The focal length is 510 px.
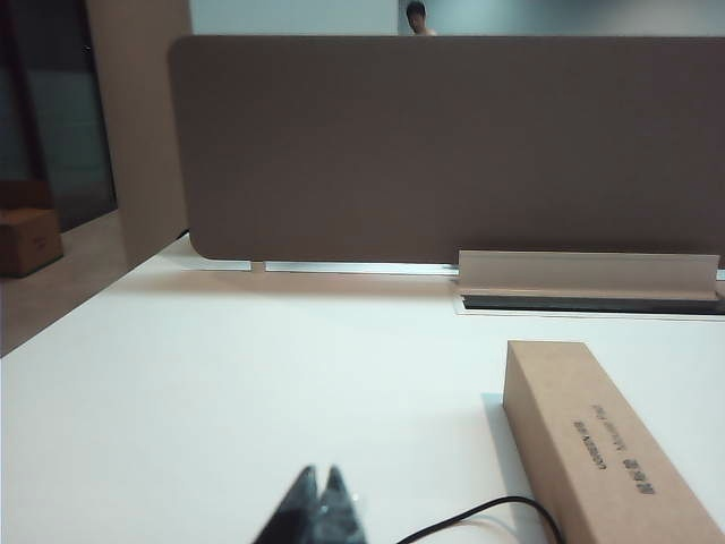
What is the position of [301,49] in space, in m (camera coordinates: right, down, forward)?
(-0.093, -0.296, 0.683)

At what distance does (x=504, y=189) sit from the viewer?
742mm

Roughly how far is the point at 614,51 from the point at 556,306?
1.105 feet

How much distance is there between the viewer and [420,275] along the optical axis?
2.672 feet

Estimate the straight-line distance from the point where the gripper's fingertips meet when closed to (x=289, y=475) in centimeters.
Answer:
31.8

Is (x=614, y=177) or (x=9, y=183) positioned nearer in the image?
(x=614, y=177)

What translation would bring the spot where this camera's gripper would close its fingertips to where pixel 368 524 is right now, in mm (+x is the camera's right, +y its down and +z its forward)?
(7, 129, 249)

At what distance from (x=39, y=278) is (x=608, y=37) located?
10.744 feet

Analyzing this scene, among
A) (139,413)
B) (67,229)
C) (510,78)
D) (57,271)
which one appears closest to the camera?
(139,413)

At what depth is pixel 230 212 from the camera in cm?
78.2

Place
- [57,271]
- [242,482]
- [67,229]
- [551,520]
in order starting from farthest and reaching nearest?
[67,229]
[57,271]
[242,482]
[551,520]

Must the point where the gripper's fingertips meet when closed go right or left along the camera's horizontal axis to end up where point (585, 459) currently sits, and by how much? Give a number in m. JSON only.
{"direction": "right", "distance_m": 0.135}

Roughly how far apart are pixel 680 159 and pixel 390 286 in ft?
1.437

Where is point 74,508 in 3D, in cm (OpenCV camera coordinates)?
(-20.6, 16.2, 35.5)

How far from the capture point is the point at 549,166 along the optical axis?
725mm

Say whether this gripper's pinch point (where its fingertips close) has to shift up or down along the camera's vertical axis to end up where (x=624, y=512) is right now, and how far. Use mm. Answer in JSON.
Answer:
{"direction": "down", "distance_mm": 85}

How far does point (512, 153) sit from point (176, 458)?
22.27 inches

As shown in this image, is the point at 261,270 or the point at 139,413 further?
the point at 261,270

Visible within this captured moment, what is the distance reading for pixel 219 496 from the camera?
0.367 meters

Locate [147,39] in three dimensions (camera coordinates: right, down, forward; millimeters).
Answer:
(-843, -880, 1941)

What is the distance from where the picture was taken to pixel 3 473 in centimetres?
38.7

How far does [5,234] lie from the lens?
2.985 meters

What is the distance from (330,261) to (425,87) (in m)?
0.291

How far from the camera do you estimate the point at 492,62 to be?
67.5 centimetres

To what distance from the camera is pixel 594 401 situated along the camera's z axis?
14.31 inches

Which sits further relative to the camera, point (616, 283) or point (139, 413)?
point (616, 283)

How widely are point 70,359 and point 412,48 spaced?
1.814ft
